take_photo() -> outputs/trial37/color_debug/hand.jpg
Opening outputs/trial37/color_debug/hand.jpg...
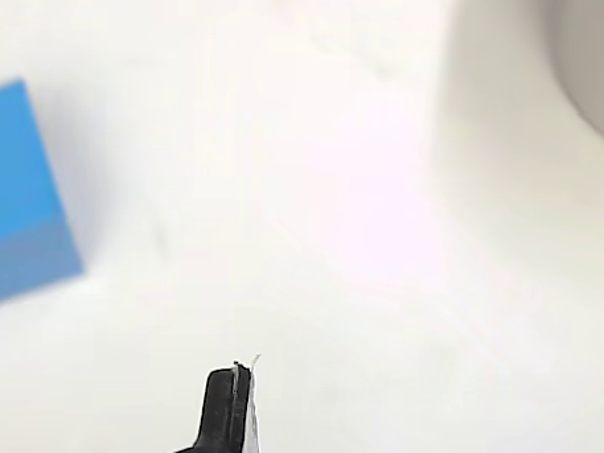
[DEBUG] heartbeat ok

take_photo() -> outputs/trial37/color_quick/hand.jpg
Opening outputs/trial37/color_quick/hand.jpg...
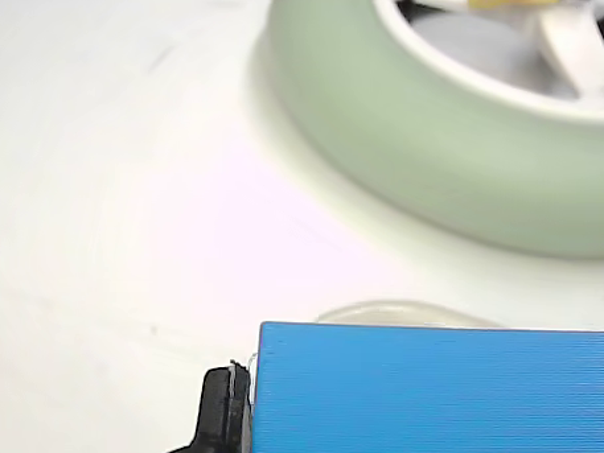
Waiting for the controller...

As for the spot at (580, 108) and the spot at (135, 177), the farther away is the spot at (135, 177).
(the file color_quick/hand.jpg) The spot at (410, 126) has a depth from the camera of 40.8 cm.
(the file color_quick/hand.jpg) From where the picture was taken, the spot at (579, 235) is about 39.6 cm away.
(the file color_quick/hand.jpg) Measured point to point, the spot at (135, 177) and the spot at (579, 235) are 22.1 cm apart.
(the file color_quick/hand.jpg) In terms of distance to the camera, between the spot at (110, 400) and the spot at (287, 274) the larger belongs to the spot at (287, 274).
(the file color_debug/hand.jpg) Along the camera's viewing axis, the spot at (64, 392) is 28.0 cm out.
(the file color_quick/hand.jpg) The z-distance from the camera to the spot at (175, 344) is 38.6 cm.
